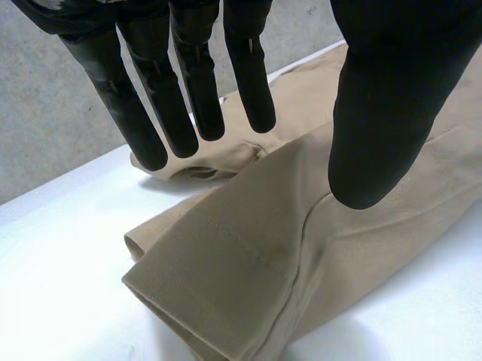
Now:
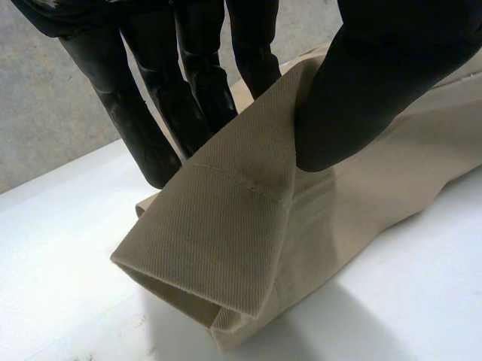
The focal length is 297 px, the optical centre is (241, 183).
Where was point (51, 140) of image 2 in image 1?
[38, 156]
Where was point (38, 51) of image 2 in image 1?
[24, 68]
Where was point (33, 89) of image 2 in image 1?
[19, 106]
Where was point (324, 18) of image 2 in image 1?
[309, 28]
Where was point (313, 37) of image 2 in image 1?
[298, 48]
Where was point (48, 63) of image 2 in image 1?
[34, 80]
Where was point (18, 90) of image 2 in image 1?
[3, 107]
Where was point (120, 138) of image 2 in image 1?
[108, 152]
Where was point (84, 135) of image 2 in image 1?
[72, 150]
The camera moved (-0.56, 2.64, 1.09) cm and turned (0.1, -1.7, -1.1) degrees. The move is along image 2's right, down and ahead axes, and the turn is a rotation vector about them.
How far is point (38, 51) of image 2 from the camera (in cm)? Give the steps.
Same point in image 1: (24, 68)
Lens distortion: small
Without the rotation = (24, 68) rotated by (-0.1, 1.7, 1.1) degrees = (40, 67)
Disparity in y = 67 - 51 = 16 px
Pixels from centre = 67 - 183 = -116 px
Depth = (focal length * move down - pixels from centre * move ahead) / disparity = (297 * 2.64 - (-116) * 1.09) / 16 = (784.08 - (-126.44)) / 16 = 910.52 / 16 = 56.9 cm
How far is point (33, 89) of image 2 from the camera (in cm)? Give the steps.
Same point in image 1: (19, 106)
Lens distortion: small
Without the rotation = (19, 106) rotated by (-0.1, 1.7, 1.1) degrees = (34, 104)
Disparity in y = 104 - 89 = 15 px
Pixels from centre = 104 - 183 = -79 px
Depth = (focal length * move down - pixels from centre * move ahead) / disparity = (297 * 2.64 - (-79) * 1.09) / 15 = (784.08 - (-86.11)) / 15 = 870.19 / 15 = 58.0 cm
